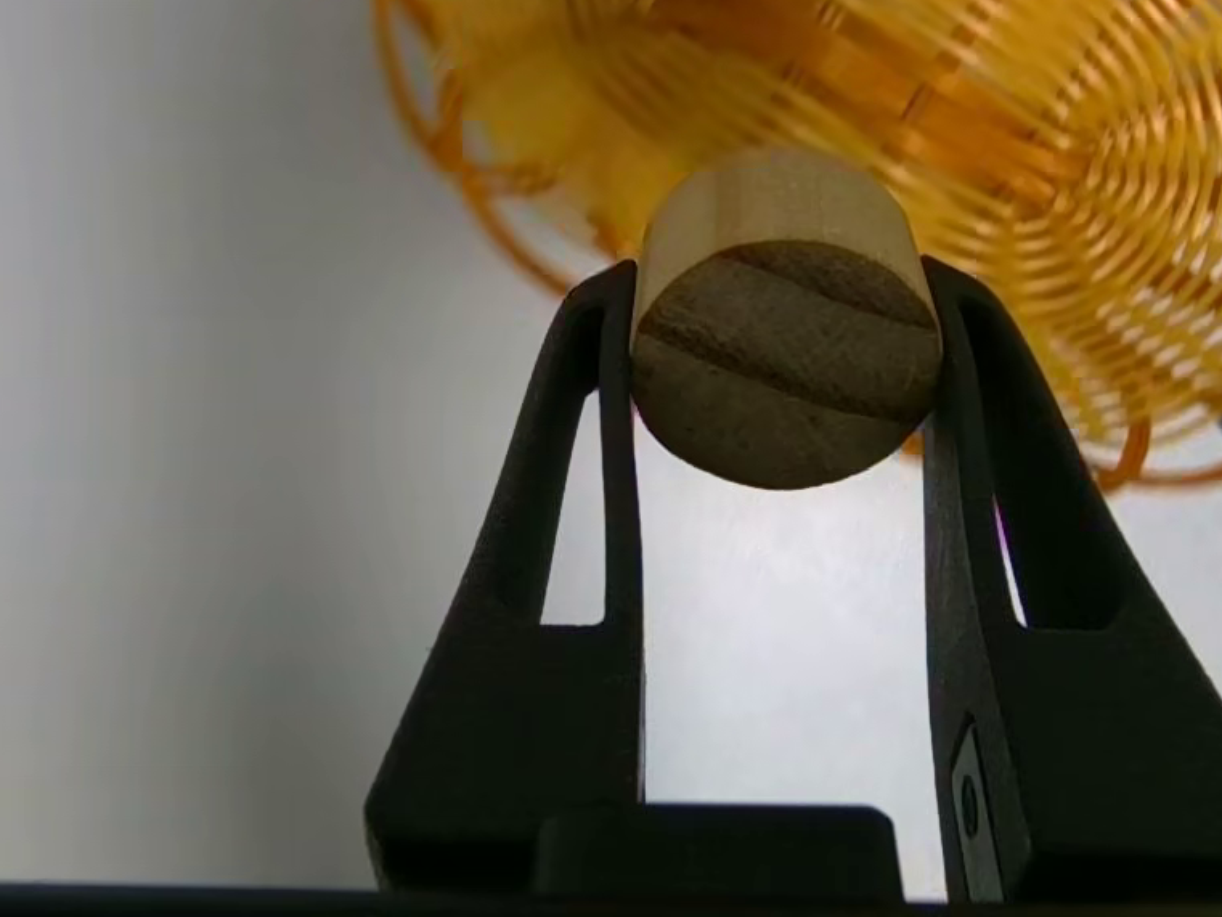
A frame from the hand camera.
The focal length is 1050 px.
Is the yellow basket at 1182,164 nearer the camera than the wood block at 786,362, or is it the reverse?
The wood block

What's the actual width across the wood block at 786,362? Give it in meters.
0.03m

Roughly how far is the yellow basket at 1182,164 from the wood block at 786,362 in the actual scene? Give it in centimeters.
12cm

